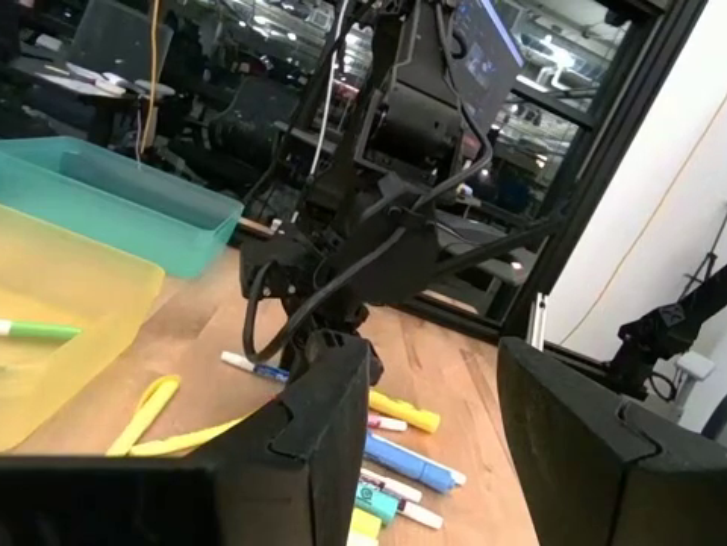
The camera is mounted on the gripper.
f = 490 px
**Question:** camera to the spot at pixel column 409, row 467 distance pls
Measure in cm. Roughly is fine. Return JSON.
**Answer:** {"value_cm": 40}

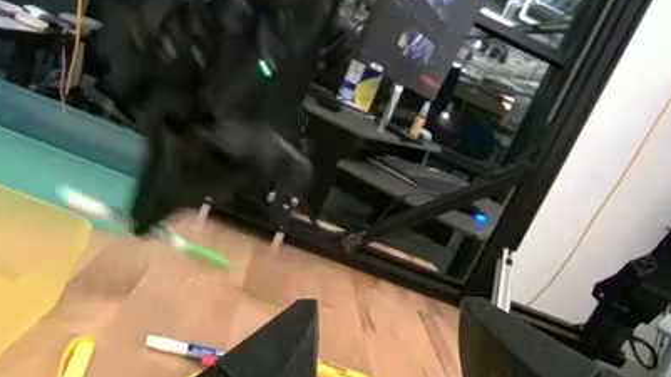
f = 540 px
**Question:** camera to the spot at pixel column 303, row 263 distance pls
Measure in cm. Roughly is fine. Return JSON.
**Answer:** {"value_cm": 71}

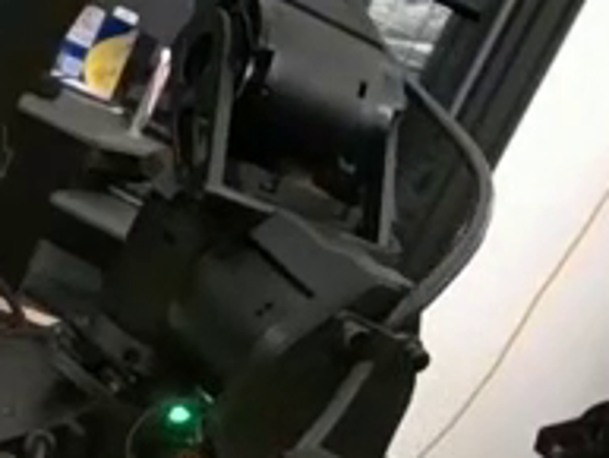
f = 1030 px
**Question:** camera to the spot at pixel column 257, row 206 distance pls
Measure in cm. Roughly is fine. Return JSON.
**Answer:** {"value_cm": 33}

